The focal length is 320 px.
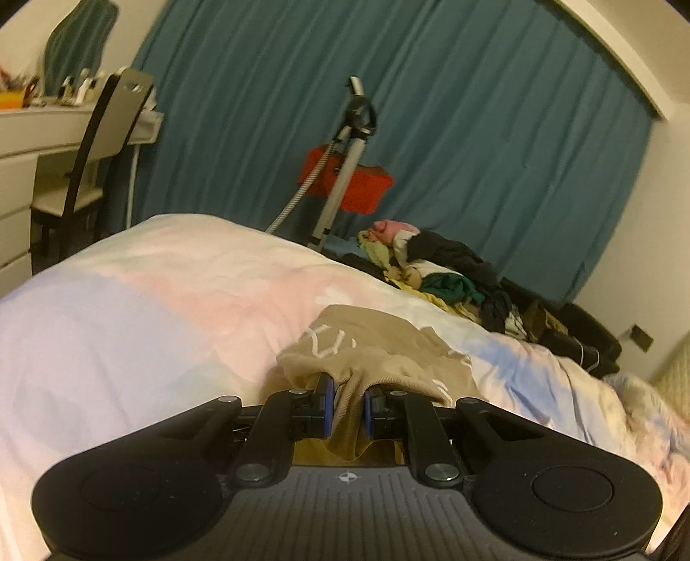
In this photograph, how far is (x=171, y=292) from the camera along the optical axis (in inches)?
14.52

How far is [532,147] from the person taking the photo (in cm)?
149.8

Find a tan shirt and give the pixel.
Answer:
(379, 353)

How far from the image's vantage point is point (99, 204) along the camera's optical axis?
47.09 inches

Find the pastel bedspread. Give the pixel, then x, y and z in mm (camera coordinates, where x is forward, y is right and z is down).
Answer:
(141, 311), at (317, -236, 33)

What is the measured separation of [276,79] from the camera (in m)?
1.447

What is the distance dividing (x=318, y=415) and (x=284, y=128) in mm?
1716

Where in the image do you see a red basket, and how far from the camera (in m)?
(365,191), 1.287 m

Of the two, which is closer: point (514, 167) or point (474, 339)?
point (474, 339)

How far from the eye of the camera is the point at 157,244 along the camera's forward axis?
43.7cm

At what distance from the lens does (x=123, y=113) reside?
0.933 meters

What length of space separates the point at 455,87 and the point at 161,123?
65.39 inches

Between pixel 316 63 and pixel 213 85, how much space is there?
58.9 centimetres

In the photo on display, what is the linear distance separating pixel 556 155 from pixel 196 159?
2.100m

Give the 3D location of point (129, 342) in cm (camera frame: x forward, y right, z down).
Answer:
(27.2, -22.4, 6.1)

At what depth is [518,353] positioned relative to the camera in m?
0.662

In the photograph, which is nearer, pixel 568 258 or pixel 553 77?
pixel 553 77

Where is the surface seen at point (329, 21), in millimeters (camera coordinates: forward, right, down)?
(1308, -93, -1405)

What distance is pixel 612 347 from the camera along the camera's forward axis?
1260mm

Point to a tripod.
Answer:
(342,179)

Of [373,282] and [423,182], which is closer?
[373,282]

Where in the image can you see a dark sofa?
(575,332)
